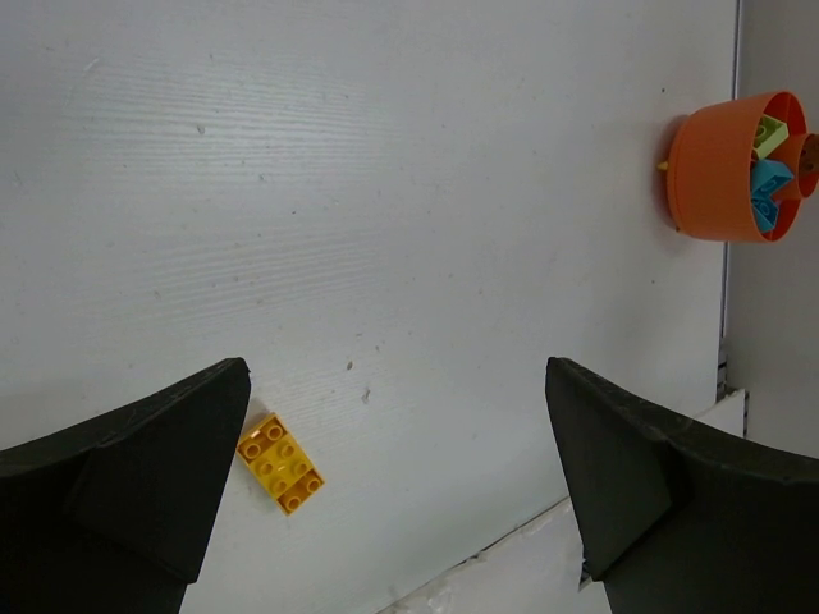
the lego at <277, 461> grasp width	1.2 inches
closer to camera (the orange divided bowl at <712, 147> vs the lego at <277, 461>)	the lego
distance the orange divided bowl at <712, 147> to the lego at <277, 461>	19.3 inches
